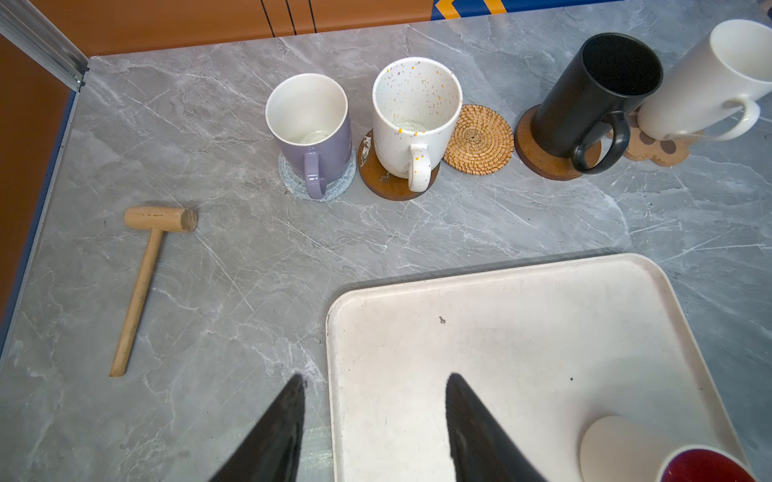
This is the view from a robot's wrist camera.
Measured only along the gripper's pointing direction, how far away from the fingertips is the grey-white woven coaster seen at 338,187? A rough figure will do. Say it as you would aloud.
Twenty-eight centimetres
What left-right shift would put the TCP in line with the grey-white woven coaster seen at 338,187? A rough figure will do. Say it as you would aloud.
Left: five centimetres
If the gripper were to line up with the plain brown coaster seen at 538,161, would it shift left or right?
Right
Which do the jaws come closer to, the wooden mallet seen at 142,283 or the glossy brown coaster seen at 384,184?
The glossy brown coaster
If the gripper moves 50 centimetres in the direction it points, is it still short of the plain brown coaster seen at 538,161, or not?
Nope
